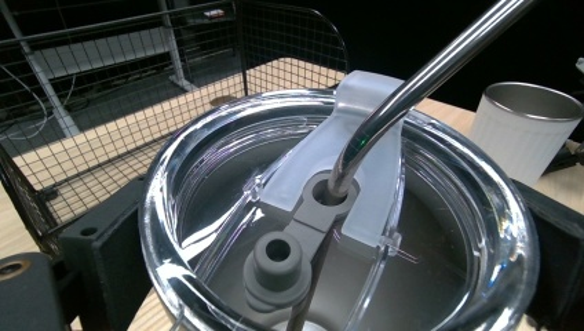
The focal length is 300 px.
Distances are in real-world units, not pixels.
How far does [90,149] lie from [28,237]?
161mm

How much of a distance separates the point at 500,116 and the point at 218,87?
46.4 centimetres

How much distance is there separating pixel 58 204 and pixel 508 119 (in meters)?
0.484

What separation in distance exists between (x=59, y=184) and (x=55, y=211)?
5.0cm

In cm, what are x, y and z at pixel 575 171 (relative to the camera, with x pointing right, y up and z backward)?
(35.4, -0.7, -37.2)

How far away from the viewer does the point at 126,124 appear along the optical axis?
1.569 ft

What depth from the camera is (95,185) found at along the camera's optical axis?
1.180 feet

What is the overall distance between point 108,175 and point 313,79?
1.347ft

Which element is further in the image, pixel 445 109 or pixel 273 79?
pixel 273 79

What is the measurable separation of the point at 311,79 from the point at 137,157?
36.5 centimetres

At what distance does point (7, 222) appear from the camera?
0.314m

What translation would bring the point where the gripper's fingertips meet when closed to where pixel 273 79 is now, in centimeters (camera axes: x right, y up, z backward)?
(-4.8, 18.3, -49.4)

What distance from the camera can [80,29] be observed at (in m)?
0.309

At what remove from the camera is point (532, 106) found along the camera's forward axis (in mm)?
329

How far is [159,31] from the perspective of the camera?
1866 millimetres

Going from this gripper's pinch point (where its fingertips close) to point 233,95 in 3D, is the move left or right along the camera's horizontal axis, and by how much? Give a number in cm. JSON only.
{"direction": "left", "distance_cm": 11.8}

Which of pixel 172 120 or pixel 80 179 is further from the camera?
pixel 172 120

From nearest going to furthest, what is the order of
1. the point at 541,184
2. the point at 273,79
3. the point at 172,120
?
the point at 541,184
the point at 172,120
the point at 273,79

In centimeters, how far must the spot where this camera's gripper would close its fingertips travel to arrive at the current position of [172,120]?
43.4

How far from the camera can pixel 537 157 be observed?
0.296 m

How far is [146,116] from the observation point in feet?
1.639

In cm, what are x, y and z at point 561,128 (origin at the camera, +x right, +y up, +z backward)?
(24.9, 3.4, -27.4)

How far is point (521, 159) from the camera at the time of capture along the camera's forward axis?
0.982 ft

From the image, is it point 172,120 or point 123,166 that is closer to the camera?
point 123,166

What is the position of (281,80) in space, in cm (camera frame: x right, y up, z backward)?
(-2.1, 17.1, -60.2)

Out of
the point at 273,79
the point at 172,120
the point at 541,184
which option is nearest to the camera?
the point at 541,184
